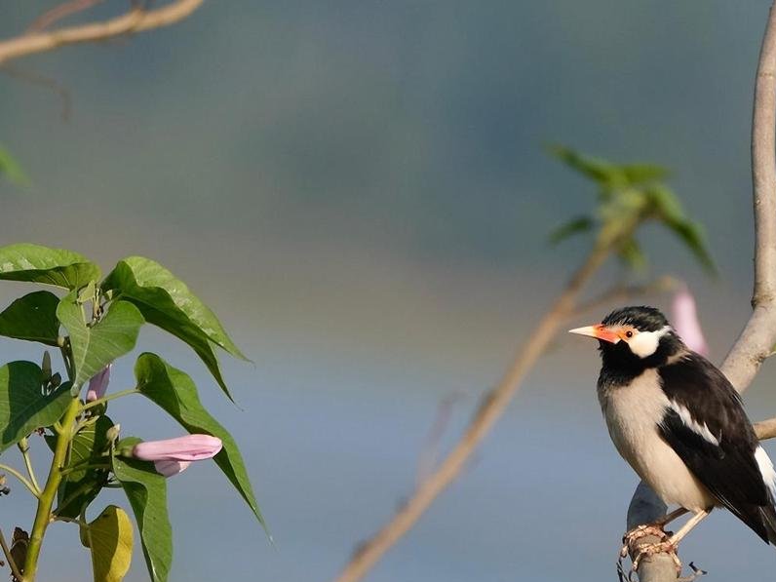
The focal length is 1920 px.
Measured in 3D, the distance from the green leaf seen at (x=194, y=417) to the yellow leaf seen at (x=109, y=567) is 11.4 cm.
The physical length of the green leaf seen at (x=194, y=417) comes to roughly 12.9 cm.
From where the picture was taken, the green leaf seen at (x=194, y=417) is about 115.1 cm away.
